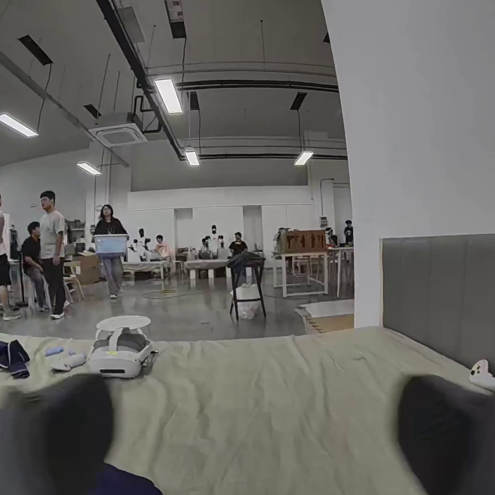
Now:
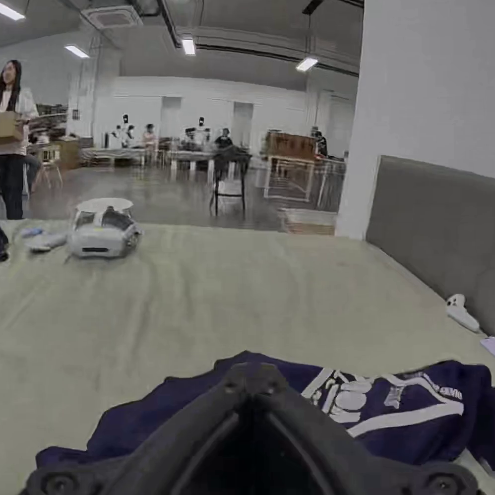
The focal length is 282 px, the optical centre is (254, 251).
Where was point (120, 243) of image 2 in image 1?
[135, 365]
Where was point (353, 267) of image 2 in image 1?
[372, 358]
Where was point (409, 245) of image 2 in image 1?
[425, 322]
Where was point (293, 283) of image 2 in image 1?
[309, 388]
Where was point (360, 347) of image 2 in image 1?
[379, 443]
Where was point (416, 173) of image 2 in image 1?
[417, 249]
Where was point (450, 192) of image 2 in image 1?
[452, 260]
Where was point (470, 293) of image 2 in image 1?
[493, 356]
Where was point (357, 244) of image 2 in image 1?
[375, 333]
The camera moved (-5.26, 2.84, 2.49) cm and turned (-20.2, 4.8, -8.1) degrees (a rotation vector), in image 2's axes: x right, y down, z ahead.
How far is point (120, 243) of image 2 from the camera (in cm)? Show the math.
Same point in image 1: (135, 365)
Lens distortion: too large to triangulate
Depth by eye ≈ 71.6 cm
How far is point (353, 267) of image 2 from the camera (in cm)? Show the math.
Same point in image 1: (372, 358)
Lens distortion: too large to triangulate
Depth by eye ≈ 87.3 cm
